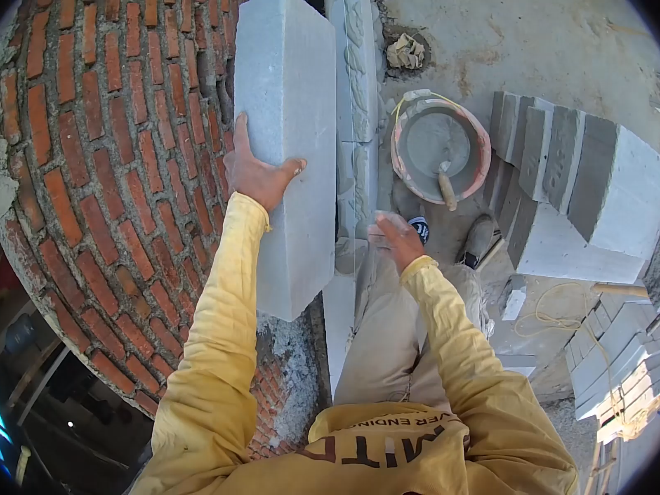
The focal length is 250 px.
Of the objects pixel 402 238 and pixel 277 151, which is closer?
pixel 277 151

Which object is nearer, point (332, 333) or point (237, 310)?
point (237, 310)

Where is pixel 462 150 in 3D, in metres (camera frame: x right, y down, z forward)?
(0.424, -0.304, 0.682)

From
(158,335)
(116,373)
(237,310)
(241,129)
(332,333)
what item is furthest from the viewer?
(332,333)

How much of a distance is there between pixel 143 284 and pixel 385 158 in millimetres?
854

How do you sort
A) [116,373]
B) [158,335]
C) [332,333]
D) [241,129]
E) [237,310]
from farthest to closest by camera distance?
[332,333] > [158,335] > [116,373] > [241,129] > [237,310]

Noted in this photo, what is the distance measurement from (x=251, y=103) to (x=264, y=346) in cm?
112.6

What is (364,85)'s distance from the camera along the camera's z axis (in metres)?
0.558

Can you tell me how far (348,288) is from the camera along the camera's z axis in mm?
694

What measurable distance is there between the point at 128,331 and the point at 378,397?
1.975ft

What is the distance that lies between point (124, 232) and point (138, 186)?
4.47 inches

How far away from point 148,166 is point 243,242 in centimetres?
42.9

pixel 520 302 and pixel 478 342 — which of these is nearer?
pixel 478 342

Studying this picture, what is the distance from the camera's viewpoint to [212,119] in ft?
2.218

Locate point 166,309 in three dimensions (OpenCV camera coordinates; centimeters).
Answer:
(-45.9, 18.0, 59.1)

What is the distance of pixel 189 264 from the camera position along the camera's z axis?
67.4 centimetres

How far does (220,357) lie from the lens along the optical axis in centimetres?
25.3

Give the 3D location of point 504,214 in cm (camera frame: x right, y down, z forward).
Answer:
(50.5, -9.0, 60.3)

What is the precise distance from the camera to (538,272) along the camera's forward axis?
0.492 meters

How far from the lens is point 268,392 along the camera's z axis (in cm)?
127.2

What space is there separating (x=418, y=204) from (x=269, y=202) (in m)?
0.657

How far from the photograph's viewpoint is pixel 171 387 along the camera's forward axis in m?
0.215

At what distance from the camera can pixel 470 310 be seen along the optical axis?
54.0 centimetres
